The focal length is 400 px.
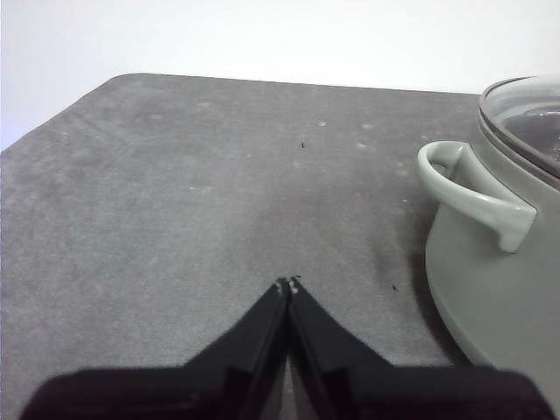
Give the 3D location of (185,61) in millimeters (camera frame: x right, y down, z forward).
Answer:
(-183, -271, 725)

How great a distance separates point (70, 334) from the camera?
9.96 inches

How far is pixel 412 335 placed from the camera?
0.27m

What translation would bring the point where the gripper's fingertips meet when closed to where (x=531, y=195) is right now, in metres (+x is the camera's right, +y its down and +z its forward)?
(0.108, -0.033, 0.043)

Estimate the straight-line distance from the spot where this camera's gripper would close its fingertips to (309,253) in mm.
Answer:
199

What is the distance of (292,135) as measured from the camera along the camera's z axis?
0.54m

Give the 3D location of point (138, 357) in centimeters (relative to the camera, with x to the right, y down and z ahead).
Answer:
(-9.0, 8.9, 24.2)

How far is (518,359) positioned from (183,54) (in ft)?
2.29

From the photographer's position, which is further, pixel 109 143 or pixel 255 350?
pixel 109 143

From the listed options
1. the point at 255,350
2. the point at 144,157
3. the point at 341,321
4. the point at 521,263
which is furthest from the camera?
the point at 144,157

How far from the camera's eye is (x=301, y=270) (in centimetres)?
31.3

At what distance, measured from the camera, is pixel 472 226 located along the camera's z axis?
212mm

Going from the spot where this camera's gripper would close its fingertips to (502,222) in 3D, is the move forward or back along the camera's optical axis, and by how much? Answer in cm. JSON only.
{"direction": "forward", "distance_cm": 4.6}

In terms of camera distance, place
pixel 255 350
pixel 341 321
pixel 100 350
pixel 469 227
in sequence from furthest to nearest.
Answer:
pixel 341 321
pixel 100 350
pixel 469 227
pixel 255 350

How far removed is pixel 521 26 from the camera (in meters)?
0.67

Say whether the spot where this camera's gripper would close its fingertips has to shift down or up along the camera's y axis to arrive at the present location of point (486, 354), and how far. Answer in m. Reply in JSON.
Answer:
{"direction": "down", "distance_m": 0.050}

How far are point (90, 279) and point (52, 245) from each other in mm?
58

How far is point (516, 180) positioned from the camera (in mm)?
184

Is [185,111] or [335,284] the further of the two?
[185,111]

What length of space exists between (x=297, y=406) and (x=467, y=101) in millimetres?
710

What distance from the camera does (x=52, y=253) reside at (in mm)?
315

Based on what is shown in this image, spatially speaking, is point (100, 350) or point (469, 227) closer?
point (469, 227)

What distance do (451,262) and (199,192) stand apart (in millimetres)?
253

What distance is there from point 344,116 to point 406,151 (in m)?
0.13

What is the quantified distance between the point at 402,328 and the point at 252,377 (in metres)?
0.22

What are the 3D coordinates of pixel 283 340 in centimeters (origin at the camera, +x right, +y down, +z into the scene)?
(-0.1, 3.7, 11.3)

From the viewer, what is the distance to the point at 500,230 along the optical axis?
0.594 feet
